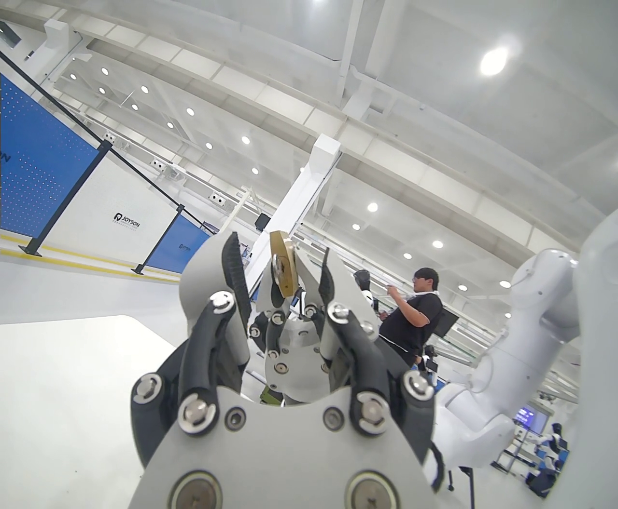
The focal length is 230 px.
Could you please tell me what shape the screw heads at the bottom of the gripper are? The screw heads are round.
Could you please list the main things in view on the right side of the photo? On the right there are a person in a black shirt, a white robot arm, a lit screen and ceiling lights.
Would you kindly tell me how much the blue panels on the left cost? Sorry, I can't tell from the photo.
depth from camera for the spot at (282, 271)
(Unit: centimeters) 15.9 centimeters
